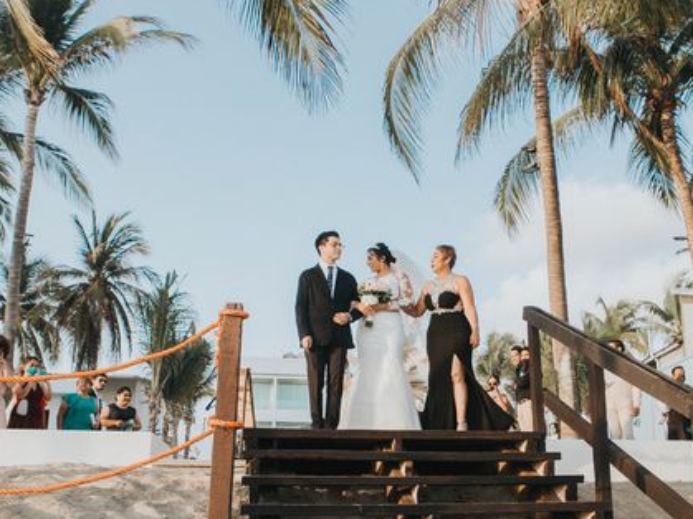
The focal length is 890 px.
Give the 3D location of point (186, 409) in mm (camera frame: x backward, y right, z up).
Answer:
(-39897, -7134, -6701)

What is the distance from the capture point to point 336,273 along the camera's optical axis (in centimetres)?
801

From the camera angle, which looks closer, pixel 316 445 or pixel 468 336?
pixel 316 445

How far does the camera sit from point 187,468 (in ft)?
24.0

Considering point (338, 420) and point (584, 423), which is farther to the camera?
point (338, 420)

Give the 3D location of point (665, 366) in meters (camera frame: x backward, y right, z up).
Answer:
(-28.95, 10.74, -3.58)

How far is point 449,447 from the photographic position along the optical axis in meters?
6.49

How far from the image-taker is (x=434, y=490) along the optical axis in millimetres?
6309

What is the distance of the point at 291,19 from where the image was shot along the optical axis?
26.7ft

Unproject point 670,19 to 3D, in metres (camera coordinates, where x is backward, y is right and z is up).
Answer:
(-10.82, 4.00, 2.97)

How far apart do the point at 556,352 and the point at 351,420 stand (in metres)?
5.96

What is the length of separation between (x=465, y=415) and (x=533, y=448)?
0.99m

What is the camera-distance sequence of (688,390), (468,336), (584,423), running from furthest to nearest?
(468,336) > (584,423) > (688,390)

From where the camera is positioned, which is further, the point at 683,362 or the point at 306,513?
the point at 683,362

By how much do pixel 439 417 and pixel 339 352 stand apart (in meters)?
1.05

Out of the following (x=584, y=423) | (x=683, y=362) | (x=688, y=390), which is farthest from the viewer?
(x=683, y=362)

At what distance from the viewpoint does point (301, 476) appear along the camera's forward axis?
571 centimetres

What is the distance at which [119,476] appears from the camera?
6.61 m

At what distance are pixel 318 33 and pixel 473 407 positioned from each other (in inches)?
141

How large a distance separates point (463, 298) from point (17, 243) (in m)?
15.2

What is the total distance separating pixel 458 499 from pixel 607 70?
1153 centimetres

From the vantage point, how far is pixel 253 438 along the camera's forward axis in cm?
606

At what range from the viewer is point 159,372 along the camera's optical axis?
1275 inches
